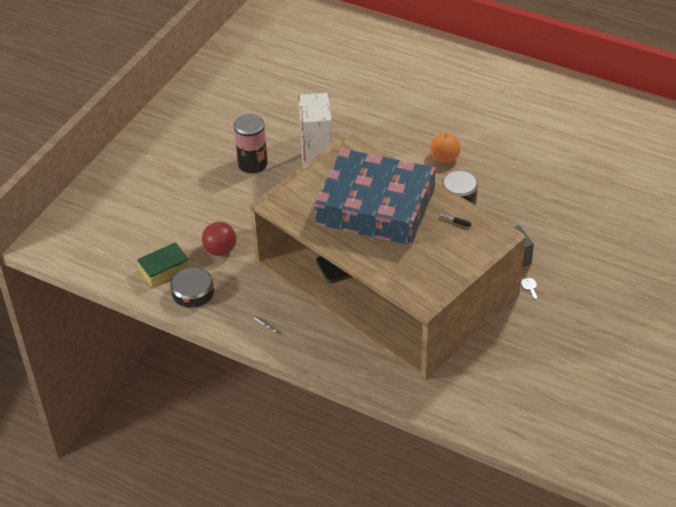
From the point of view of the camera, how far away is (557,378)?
8.332ft

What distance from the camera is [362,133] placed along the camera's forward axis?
9.956 feet

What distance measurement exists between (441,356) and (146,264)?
63.3 cm

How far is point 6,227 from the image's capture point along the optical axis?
9.126ft

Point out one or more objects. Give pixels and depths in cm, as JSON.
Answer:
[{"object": "sponge", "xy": [163, 264], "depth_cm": 272.1}, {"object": "can", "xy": [250, 143], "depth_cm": 288.1}]

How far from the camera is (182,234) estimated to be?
2.827m

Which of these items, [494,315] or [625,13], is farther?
[625,13]

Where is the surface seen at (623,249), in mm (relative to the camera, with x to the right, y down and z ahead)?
(585, -8, 2765)

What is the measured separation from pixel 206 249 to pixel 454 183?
52.4cm

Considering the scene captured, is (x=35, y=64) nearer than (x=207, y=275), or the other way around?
(x=207, y=275)

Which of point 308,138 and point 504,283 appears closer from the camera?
point 504,283

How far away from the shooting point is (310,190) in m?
2.669

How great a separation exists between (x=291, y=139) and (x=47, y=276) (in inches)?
24.96

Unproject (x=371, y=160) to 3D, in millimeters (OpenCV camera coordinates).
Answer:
(65, -181, 2637)

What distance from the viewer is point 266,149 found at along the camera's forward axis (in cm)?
293.8

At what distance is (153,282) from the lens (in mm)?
2716

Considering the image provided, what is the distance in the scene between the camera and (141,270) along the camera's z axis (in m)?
2.739

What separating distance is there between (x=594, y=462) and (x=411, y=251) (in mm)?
513
